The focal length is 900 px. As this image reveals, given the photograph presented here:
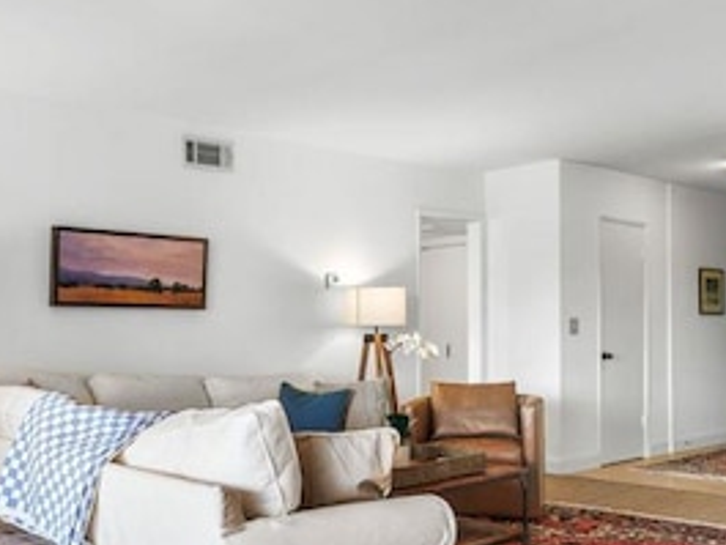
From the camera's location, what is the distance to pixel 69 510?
2.48 meters

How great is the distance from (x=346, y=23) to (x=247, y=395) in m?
2.09

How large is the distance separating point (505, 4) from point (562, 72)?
106cm

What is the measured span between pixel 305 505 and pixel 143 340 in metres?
2.88

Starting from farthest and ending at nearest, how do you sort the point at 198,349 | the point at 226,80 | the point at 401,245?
the point at 401,245 > the point at 198,349 > the point at 226,80

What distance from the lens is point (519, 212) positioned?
23.3 feet

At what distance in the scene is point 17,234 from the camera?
4597 millimetres

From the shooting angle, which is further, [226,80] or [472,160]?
[472,160]

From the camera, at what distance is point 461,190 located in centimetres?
714

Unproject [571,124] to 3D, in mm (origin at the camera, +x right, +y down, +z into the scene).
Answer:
(1233, -879, 5727)

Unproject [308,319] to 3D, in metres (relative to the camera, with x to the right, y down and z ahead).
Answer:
(-0.38, 0.32, 6.00)

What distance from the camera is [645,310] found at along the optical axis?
7.76 metres

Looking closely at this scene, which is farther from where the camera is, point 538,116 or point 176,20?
point 538,116

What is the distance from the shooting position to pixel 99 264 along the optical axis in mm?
4883

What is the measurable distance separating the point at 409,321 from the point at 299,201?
4.22 feet

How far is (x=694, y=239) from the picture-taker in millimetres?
8353

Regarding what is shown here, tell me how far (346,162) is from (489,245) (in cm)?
156

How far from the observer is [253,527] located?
2.15m

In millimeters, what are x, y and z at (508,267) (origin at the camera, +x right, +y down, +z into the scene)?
(1091, -26, 7154)

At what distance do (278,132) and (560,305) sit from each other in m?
2.52

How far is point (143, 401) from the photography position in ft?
14.4

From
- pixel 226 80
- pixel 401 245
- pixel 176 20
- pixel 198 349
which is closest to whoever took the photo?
pixel 176 20

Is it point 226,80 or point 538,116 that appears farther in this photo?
point 538,116
